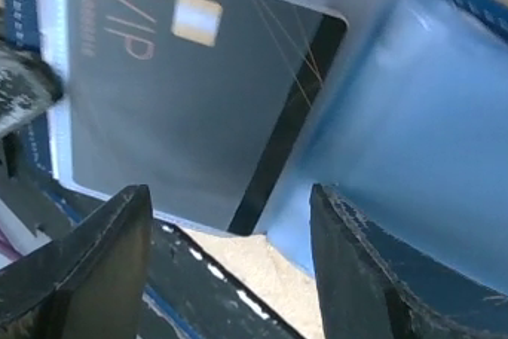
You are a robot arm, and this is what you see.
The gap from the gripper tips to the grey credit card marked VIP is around 4.0 cm.
